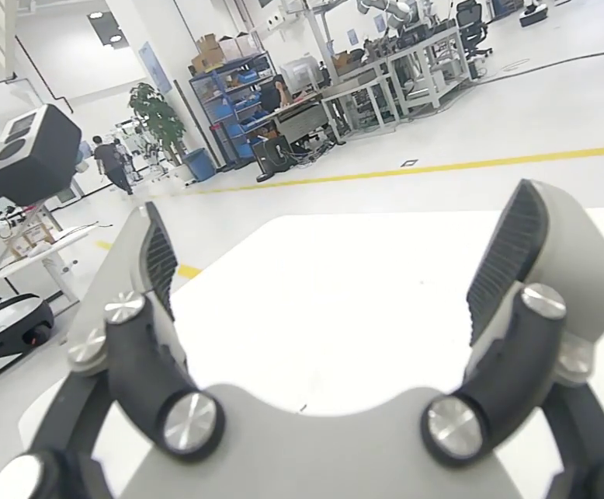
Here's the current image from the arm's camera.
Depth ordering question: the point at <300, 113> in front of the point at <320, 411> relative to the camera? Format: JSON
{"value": false}

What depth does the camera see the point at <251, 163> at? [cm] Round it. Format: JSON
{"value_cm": 544}

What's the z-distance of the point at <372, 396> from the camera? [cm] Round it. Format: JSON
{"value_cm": 36}

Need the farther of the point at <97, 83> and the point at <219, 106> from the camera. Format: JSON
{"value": "point at <97, 83>"}

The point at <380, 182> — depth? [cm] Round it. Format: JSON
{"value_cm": 266}

